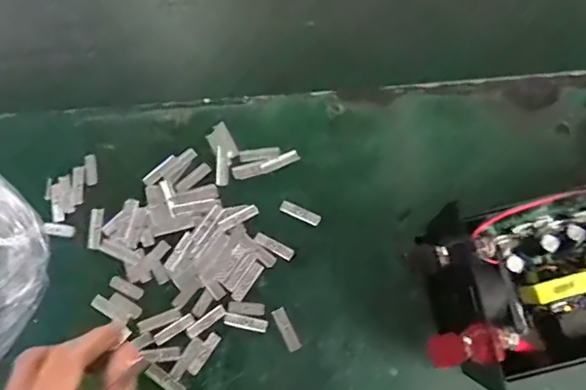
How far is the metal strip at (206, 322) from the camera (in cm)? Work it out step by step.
Endpoints: (187, 336), (224, 308)
Physical span ≈ 3.3 cm
Span in pixels = √((224 - 187)² + (336 - 308)²) = 46 px
Focal length ≈ 480 px
Distance from the camera = focal length · physical span / span in pixels = 480 · 3.3 / 46 = 34.4 cm
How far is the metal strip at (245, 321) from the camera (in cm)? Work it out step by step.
Endpoints: (223, 319), (268, 327)
Physical span ≈ 3.2 cm
Span in pixels = √((268 - 223)² + (327 - 319)²) = 46 px
Distance from the camera = focal length · physical span / span in pixels = 480 · 3.2 / 46 = 33.4 cm
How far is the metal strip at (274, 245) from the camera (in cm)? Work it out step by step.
Endpoints: (254, 236), (293, 257)
Physical span ≈ 3.2 cm
Span in pixels = √((293 - 254)² + (257 - 236)²) = 44 px
Distance from the camera = focal length · physical span / span in pixels = 480 · 3.2 / 44 = 34.9 cm
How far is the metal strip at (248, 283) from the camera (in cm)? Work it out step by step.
Endpoints: (258, 262), (232, 299)
Physical span ≈ 3.3 cm
Span in pixels = √((258 - 232)² + (299 - 262)²) = 45 px
Distance from the camera = focal length · physical span / span in pixels = 480 · 3.3 / 45 = 35.2 cm
